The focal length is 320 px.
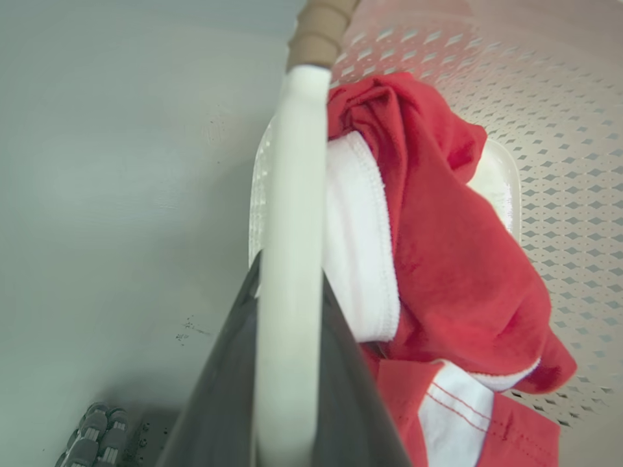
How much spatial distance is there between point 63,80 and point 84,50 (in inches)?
1.32

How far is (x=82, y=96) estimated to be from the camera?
0.269m

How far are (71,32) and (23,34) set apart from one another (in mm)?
43

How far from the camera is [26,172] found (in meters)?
0.265

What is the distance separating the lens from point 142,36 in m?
0.282

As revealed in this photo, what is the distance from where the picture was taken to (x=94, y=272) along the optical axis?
0.280m

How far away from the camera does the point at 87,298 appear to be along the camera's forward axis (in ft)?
0.921

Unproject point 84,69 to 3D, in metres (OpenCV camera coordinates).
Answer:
(-0.206, -0.151, 0.270)

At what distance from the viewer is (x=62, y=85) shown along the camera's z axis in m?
0.266

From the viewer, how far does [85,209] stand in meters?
0.277

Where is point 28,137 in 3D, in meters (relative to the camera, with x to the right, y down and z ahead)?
(-0.259, -0.090, 0.263)

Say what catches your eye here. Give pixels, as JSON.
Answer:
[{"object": "white loop handle", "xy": [292, 163]}]

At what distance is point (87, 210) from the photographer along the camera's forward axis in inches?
10.91
